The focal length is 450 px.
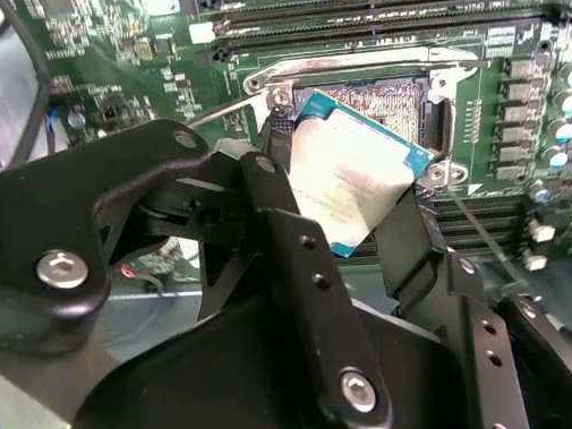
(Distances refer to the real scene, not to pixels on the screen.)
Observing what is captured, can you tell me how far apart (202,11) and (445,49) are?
0.10 meters

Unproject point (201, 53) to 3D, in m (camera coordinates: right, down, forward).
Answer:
(-0.033, -0.063, 0.175)

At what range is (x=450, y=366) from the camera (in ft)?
0.27

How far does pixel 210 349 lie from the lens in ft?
0.22

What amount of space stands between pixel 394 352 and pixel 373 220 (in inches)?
3.14

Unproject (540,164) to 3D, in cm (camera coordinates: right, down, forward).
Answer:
(12.6, -2.5, 21.5)

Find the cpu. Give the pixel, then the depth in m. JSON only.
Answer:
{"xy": [351, 179], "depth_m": 0.147}

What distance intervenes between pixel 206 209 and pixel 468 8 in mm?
140

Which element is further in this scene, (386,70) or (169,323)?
(169,323)

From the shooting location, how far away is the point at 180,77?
20.2 centimetres

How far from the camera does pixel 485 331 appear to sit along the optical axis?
0.291 ft

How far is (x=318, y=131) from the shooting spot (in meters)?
0.14

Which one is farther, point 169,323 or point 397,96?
point 169,323

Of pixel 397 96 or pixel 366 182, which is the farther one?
pixel 397 96

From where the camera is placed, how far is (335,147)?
140mm

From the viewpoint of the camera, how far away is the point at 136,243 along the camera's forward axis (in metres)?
0.10

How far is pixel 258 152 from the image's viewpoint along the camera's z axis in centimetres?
11.5

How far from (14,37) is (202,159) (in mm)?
166
